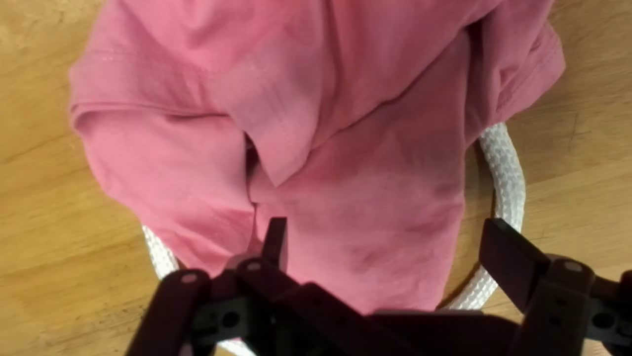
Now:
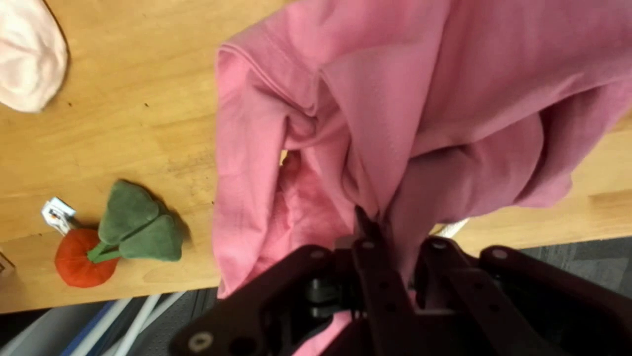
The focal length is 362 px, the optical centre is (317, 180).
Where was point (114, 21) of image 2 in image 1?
out of view
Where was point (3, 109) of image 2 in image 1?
out of view
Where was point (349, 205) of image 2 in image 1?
moved
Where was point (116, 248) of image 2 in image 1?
out of view
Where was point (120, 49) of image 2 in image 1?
out of view
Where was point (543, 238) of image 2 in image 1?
out of view
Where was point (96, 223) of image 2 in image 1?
out of view
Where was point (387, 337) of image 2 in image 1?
on the gripper
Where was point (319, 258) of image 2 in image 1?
on the gripper
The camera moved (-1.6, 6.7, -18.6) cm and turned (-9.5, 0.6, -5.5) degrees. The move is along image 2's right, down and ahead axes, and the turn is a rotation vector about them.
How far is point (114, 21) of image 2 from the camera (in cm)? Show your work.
In image 1: out of view, so can't triangulate
Depth by eye ~ 36.6 cm
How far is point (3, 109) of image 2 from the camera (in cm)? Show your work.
In image 1: out of view, so can't triangulate
Depth by eye ~ 43.2 cm
